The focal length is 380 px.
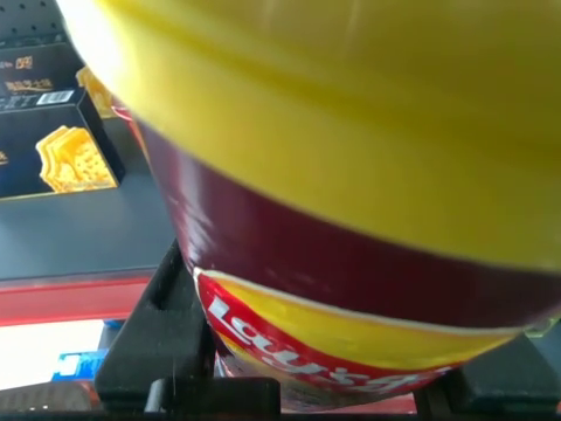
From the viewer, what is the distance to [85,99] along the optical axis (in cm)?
35.0

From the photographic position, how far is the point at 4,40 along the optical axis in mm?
429

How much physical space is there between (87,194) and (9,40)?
0.20 m

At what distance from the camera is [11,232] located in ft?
1.24

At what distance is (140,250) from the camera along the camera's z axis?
13.95 inches

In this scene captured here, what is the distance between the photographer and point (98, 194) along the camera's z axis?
404 mm

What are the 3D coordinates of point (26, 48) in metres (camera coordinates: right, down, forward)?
(-0.279, -0.177, 0.420)

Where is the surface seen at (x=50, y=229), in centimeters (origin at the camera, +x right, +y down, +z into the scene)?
(-22.6, 1.9, 37.6)

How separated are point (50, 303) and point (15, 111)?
172mm

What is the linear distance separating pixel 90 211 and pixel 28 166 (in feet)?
0.23

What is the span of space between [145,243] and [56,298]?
0.09m

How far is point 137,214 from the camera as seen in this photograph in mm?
384

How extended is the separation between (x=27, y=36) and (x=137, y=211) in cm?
24.2

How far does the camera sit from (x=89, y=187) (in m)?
0.40

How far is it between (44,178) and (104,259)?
0.12 metres

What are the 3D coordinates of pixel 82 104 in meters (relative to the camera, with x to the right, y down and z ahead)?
(-0.176, -0.094, 0.341)

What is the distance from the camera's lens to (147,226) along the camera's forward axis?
373mm

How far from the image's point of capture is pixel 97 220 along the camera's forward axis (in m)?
0.38
